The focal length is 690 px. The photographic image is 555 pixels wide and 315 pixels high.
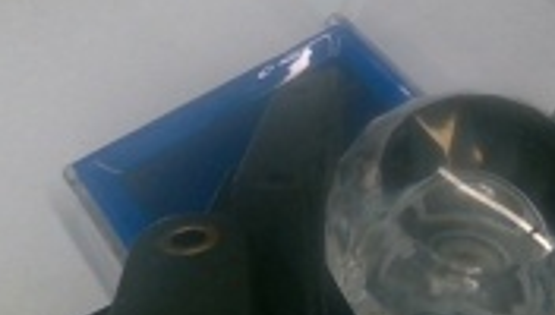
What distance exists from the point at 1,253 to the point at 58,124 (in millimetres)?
40

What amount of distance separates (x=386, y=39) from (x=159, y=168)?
8.5 cm

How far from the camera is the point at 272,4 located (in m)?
0.227

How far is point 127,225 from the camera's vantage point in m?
0.170

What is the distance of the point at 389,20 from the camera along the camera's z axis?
0.221 meters

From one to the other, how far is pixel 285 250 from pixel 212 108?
11.0cm

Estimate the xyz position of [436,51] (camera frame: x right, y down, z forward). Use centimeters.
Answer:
(5.1, -3.4, 21.2)

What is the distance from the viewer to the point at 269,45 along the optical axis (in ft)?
0.713

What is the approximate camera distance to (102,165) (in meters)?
0.178

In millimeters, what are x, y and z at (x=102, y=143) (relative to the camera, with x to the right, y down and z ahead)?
(-47, -4, 202)

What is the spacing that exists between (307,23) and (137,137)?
0.071 metres

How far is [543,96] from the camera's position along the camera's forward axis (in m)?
0.199

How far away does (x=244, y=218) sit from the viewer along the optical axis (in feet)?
0.263

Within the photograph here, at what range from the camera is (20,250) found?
0.185 m

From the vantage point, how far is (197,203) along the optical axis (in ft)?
0.563

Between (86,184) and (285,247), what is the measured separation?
0.348ft

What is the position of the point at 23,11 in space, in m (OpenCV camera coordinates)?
(-0.079, -0.047, 0.232)

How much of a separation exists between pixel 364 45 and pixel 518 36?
5.8 centimetres
